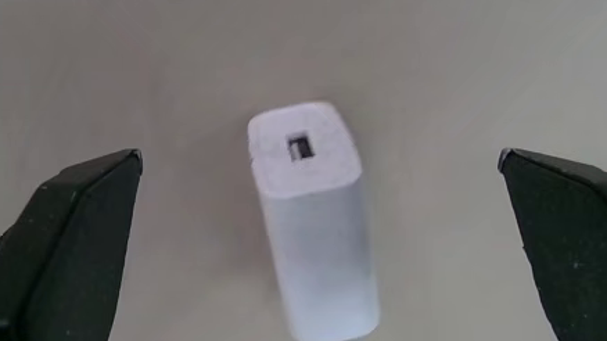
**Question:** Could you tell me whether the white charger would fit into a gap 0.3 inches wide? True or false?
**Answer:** false

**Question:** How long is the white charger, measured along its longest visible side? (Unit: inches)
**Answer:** About 2 inches.

